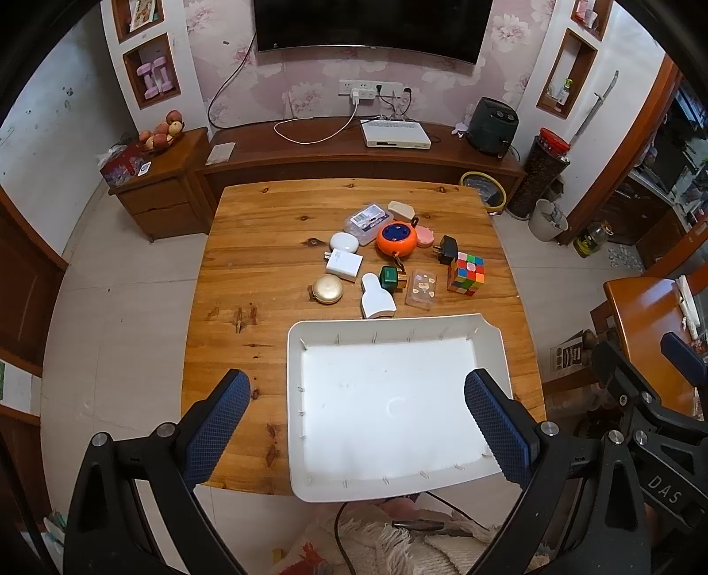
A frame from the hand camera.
Check whether the spot at (477, 238) lies at a greater depth than the colourful puzzle cube near (466, 273). Reply YES or NO. YES
Find the depth of the black plug adapter near (448, 250). Roughly is fine. Tell me briefly. It's about 511mm away.
Depth reading at the round gold compact near (326, 289)? Roughly is fine. Tell me briefly. Depth: 462mm.
How far is the spot at (180, 431) from the spot at (509, 136)? Roughly is fine. Tell me briefly. Looks like 1609mm.
